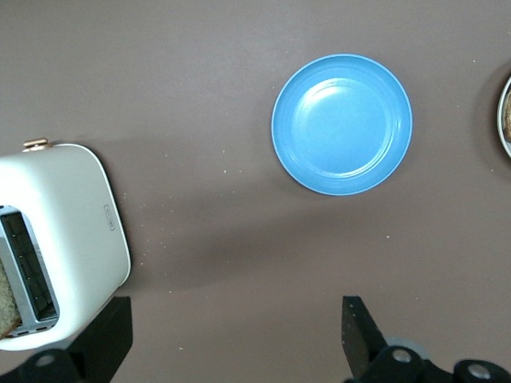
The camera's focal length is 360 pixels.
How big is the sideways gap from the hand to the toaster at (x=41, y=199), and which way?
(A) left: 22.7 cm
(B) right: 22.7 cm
A
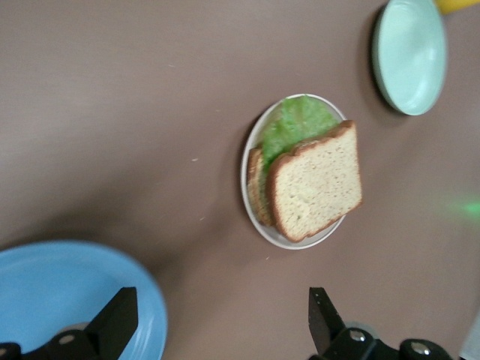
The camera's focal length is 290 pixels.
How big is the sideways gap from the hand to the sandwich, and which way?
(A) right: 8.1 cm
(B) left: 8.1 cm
A
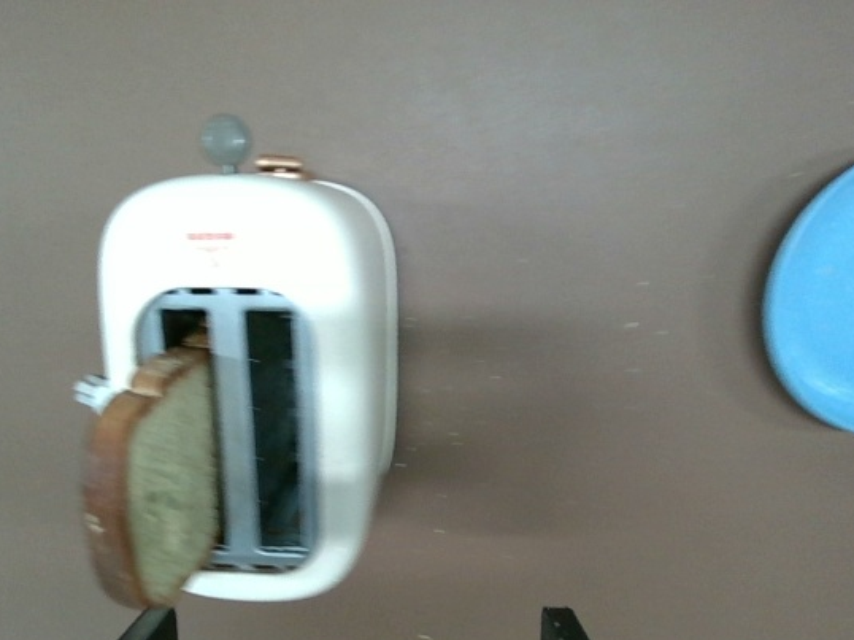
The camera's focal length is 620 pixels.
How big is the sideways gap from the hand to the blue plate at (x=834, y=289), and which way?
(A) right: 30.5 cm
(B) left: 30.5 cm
A
